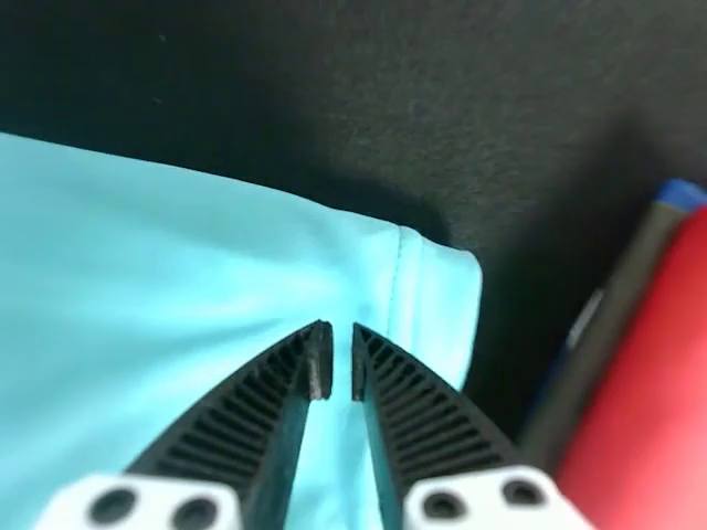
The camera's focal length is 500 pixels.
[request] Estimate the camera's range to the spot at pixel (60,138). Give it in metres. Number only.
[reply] 0.167
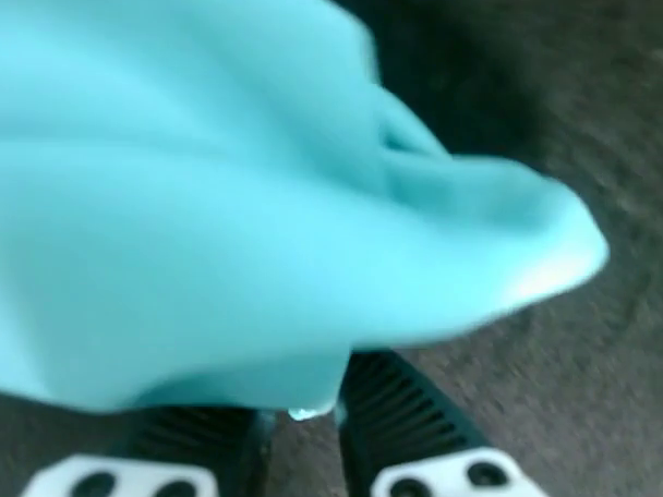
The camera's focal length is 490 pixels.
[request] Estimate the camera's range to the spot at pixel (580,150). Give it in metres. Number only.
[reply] 0.115
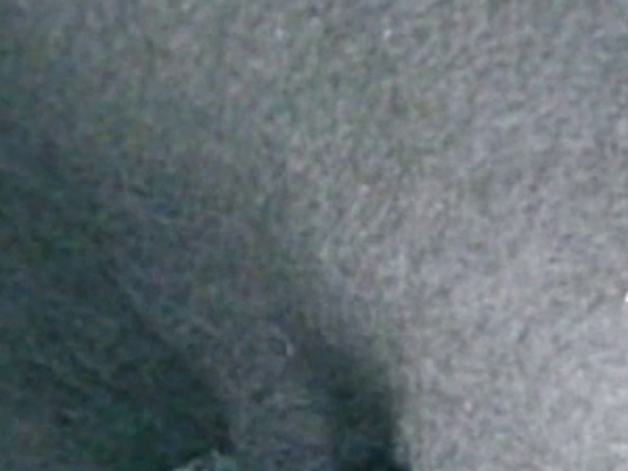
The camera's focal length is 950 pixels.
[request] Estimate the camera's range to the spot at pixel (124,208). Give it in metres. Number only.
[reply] 0.115
